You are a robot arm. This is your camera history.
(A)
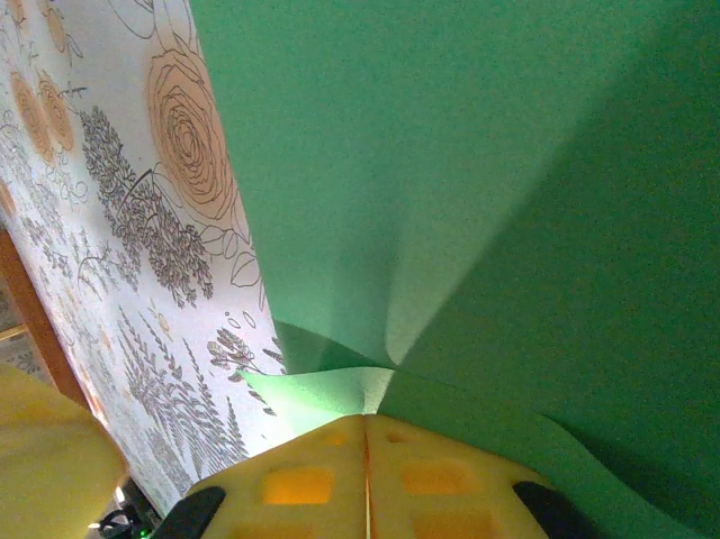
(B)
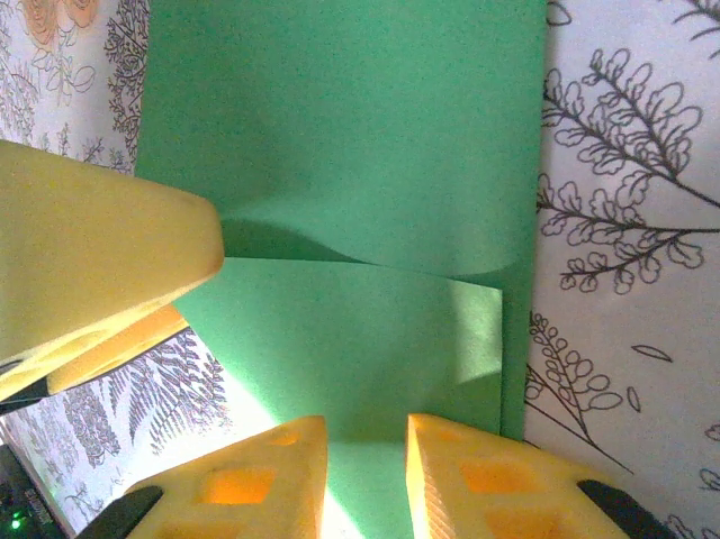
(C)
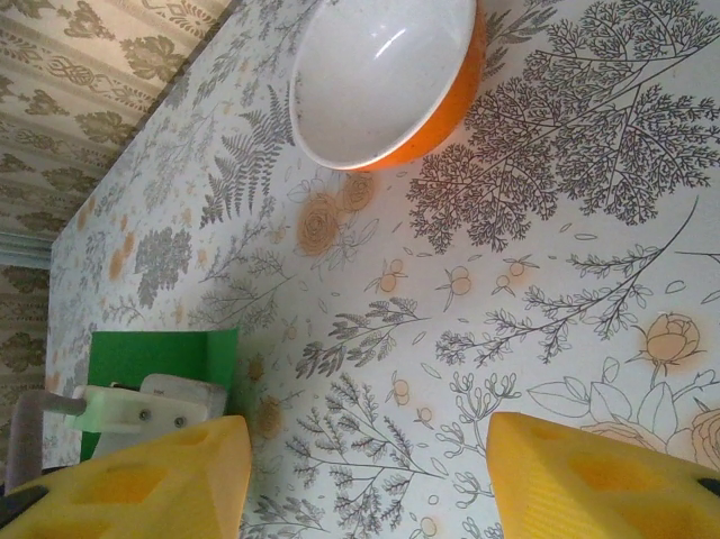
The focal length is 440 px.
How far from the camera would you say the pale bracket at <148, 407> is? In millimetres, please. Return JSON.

{"answer_mm": 225}

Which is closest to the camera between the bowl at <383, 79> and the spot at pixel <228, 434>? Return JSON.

{"answer": "spot at pixel <228, 434>"}

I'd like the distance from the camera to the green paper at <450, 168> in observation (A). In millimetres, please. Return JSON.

{"answer_mm": 57}

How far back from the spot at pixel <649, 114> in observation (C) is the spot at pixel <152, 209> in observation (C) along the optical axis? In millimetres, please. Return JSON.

{"answer_mm": 314}

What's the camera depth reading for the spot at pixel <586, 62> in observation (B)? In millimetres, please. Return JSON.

{"answer_mm": 62}

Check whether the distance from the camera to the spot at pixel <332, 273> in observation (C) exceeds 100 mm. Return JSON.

{"answer": true}

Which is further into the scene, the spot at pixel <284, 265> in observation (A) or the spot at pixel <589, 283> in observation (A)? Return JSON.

{"answer": "spot at pixel <284, 265> in observation (A)"}

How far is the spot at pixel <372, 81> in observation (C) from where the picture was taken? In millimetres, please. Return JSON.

{"answer_mm": 265}

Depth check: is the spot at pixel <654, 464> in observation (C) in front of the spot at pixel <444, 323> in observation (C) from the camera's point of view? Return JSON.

{"answer": true}

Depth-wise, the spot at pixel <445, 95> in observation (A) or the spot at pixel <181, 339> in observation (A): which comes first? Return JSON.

{"answer": "spot at pixel <445, 95> in observation (A)"}

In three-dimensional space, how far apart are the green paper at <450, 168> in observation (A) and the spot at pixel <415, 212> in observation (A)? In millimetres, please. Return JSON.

{"answer_mm": 9}

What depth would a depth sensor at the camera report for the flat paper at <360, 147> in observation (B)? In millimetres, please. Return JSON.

{"answer_mm": 85}

